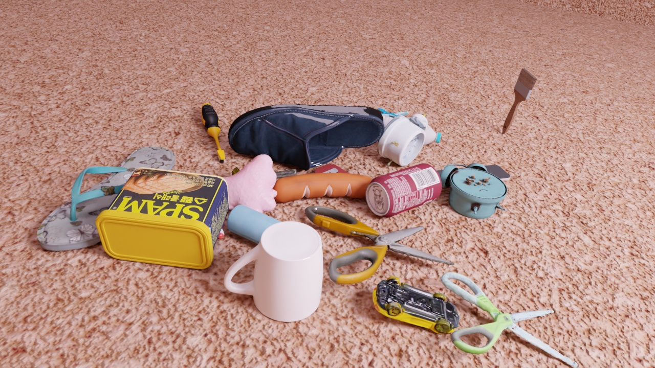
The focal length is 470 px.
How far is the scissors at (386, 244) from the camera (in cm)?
62.6
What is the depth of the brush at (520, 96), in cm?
96.1
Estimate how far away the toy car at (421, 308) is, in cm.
54.7
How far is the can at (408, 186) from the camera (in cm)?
72.3
